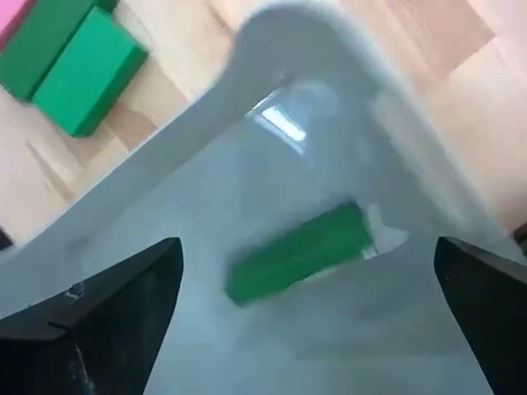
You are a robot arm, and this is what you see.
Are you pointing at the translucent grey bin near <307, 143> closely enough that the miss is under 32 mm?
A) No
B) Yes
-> B
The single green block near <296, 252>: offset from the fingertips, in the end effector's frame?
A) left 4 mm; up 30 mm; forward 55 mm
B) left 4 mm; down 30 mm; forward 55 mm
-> B
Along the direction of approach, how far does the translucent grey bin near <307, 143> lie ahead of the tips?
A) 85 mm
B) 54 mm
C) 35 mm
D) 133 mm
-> A
